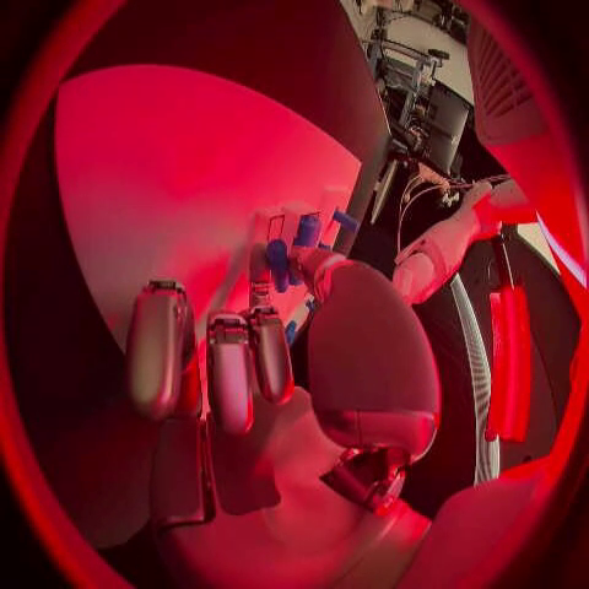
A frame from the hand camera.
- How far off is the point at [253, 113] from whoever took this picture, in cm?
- It's roughly 7.4 cm from the lens.
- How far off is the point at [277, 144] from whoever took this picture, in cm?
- It's roughly 10.0 cm from the lens.
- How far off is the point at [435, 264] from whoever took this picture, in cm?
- It's roughly 29.8 cm from the lens.
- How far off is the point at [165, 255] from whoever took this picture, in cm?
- It's roughly 7.2 cm from the lens.
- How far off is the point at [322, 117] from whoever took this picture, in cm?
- It's roughly 12.2 cm from the lens.
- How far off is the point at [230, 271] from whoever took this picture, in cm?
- It's roughly 12.2 cm from the lens.
